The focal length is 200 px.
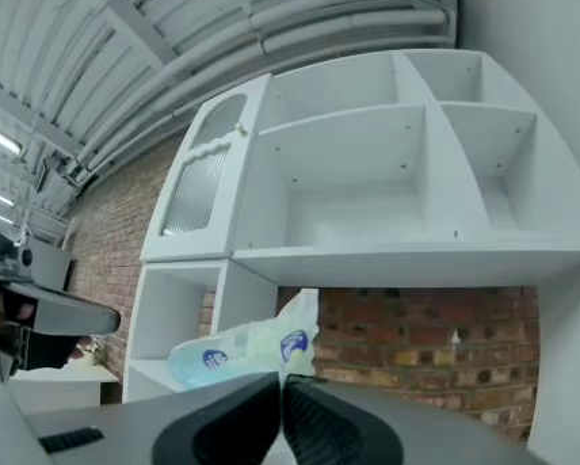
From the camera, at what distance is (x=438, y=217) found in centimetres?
37.1

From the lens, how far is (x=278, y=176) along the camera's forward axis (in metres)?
0.584

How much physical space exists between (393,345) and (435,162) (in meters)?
0.435

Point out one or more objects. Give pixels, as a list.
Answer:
- pack [241, 343]

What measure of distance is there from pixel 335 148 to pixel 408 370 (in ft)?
1.923

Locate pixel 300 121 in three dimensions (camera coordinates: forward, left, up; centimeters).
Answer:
(45.4, -2.4, 25.4)

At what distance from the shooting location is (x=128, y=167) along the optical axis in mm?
1692

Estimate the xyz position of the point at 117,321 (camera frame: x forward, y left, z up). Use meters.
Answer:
(0.143, 0.163, -0.077)

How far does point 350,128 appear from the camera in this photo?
17.39 inches

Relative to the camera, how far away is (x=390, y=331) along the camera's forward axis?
460mm

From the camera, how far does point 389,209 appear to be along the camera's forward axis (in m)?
0.533

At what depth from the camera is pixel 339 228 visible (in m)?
0.561

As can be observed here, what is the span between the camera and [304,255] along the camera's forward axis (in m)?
0.310

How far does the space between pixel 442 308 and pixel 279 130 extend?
1.957ft

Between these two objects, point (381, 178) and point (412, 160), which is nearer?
point (412, 160)

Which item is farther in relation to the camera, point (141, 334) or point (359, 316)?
point (359, 316)

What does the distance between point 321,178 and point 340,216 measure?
0.412 ft

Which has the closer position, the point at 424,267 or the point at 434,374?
the point at 424,267
